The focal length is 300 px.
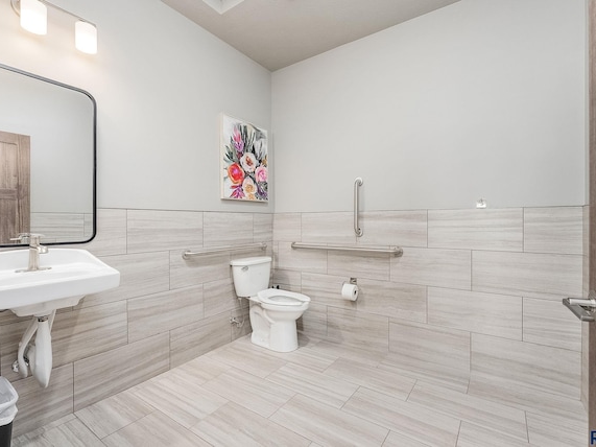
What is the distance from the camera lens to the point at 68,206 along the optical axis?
1.68 metres

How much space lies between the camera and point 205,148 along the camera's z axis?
2401 millimetres

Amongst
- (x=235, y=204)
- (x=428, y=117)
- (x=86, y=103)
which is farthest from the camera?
(x=235, y=204)

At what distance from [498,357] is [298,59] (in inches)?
113

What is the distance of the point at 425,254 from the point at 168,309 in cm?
189

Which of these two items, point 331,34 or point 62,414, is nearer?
point 62,414

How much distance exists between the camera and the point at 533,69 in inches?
71.5

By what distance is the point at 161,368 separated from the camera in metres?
2.12

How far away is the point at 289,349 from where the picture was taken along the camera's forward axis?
2449 millimetres

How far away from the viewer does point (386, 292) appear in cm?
234

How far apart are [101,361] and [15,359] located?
0.41 metres

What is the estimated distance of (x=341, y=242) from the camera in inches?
101

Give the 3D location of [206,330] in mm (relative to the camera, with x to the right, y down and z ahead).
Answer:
(-728, 851, 2407)

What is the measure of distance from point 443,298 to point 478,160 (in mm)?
974

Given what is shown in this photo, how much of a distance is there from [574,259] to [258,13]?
2.62 meters

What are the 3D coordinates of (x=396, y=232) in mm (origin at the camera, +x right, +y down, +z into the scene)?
(759, 68, 2308)

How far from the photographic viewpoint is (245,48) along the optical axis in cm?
265

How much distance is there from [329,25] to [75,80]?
1.77 metres

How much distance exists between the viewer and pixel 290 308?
2.34 meters

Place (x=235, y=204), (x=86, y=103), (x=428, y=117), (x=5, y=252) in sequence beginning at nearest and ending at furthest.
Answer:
(x=5, y=252), (x=86, y=103), (x=428, y=117), (x=235, y=204)

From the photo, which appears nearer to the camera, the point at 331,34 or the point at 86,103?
the point at 86,103

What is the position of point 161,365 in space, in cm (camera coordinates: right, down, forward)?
(-95, 99, 211)

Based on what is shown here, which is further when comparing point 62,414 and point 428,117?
point 428,117
